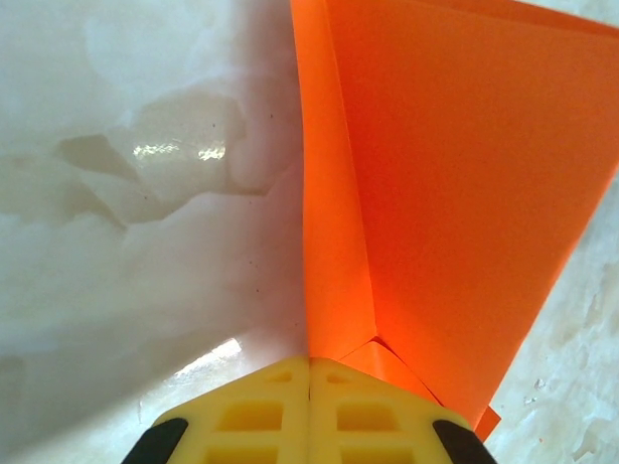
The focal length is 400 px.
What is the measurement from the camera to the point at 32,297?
0.257 ft

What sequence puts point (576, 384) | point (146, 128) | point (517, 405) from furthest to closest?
point (576, 384) > point (517, 405) > point (146, 128)

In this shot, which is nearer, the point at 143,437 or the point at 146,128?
the point at 143,437

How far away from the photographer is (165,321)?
9.4cm

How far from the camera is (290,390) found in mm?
73

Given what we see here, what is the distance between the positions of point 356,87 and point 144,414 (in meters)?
0.09

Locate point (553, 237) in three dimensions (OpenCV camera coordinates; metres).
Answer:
(0.039, 0.001, 0.063)

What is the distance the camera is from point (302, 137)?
0.10m

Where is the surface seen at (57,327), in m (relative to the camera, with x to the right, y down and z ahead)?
(-0.053, 0.020, 0.082)

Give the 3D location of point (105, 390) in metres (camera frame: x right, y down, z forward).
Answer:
(-0.047, 0.036, 0.089)

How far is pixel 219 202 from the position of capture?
96 millimetres

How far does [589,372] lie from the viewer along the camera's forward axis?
0.23 meters

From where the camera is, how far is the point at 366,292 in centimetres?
10.8

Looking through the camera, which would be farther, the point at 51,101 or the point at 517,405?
the point at 517,405

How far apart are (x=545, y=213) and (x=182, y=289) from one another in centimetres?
7.7

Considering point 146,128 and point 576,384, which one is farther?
point 576,384

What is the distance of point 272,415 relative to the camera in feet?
0.23

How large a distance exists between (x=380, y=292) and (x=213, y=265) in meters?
0.04

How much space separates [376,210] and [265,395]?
0.05 metres

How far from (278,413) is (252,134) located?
63mm

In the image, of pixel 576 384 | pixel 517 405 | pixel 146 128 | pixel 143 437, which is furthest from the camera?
pixel 576 384

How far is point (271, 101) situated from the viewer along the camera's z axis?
98 millimetres

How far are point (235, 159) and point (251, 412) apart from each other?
2.21 inches
